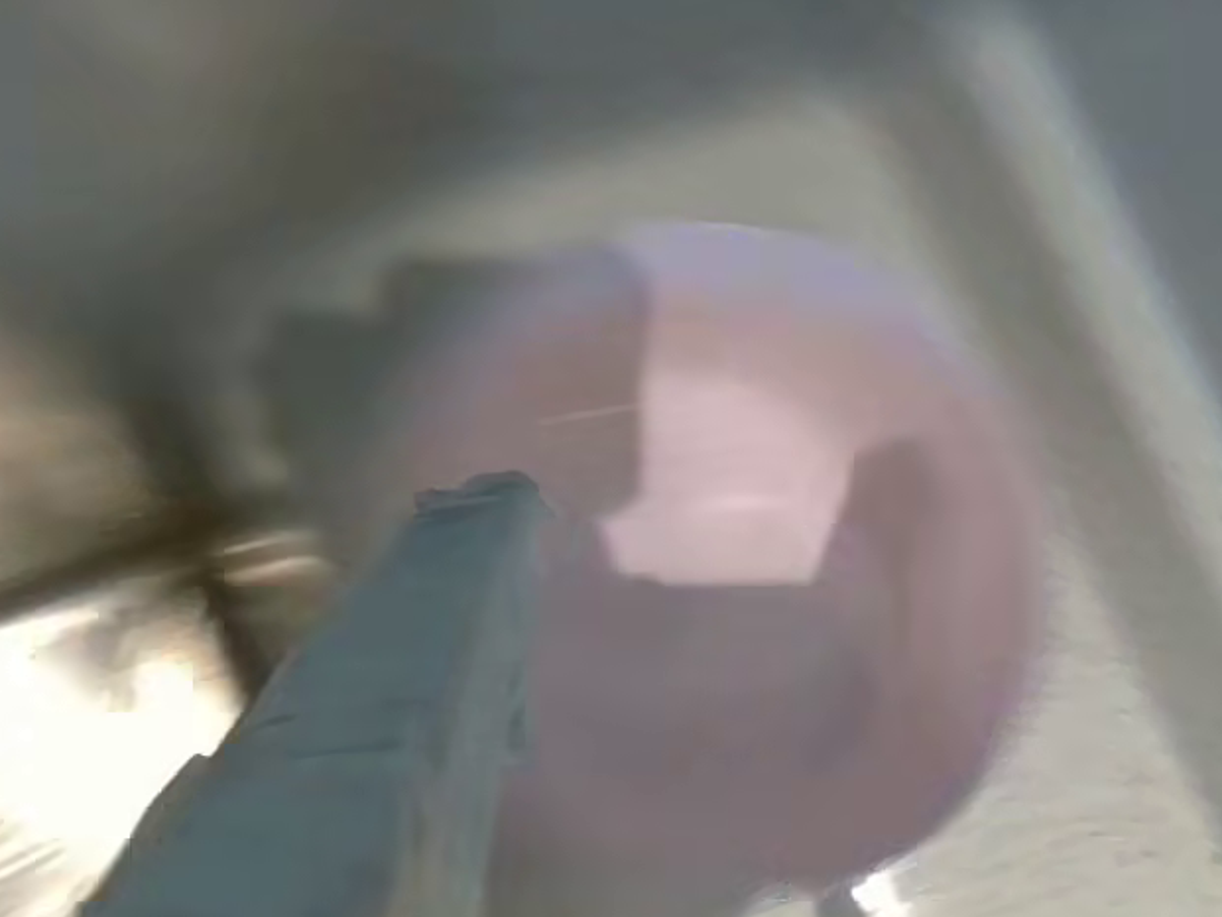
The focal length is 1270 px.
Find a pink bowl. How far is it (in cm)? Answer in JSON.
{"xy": [760, 437], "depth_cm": 27.9}
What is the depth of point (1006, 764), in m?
0.28
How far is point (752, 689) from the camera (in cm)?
26.9
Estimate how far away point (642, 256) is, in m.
0.28
